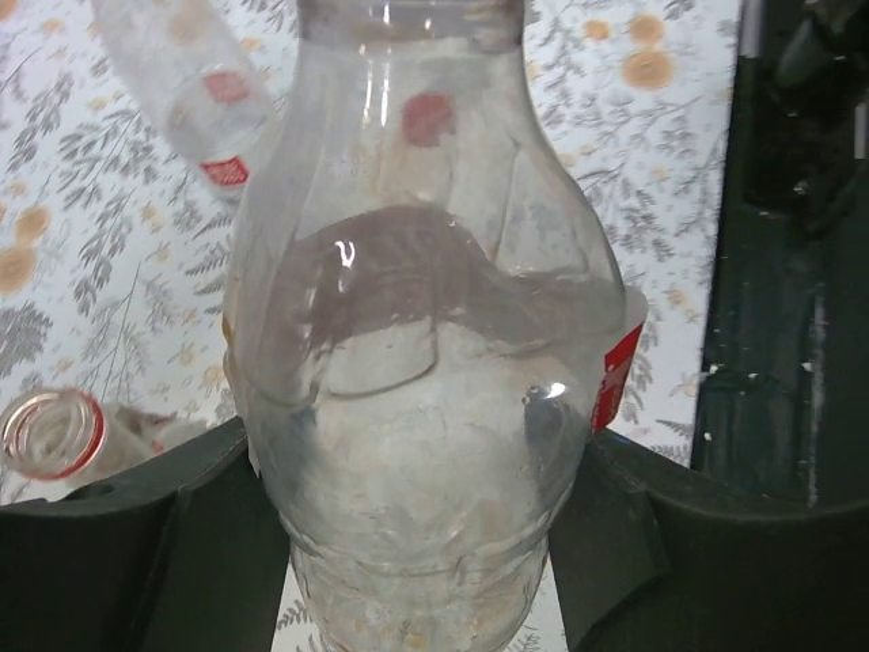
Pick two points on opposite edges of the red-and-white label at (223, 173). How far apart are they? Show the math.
True size ~ 2.3 cm
Opposite edges: (208, 176), (246, 169)
Apparent size = sqrt((246 - 208)**2 + (176 - 169)**2) = 39 px
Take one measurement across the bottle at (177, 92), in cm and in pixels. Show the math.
True size ~ 6.2 cm
Opposite edges: (143, 115), (242, 50)
Apparent size = sqrt((242 - 143)**2 + (115 - 50)**2) = 118 px
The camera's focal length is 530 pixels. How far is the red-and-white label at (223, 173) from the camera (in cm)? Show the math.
Depth = focal length * true size / apparent size = 530 * 2.3 / 39 = 31.3 cm
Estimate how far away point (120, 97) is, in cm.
46.3
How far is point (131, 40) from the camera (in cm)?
23.7
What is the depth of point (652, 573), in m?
0.069
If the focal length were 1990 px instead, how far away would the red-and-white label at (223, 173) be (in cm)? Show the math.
Depth = focal length * true size / apparent size = 1990 * 2.3 / 39 = 117.4 cm
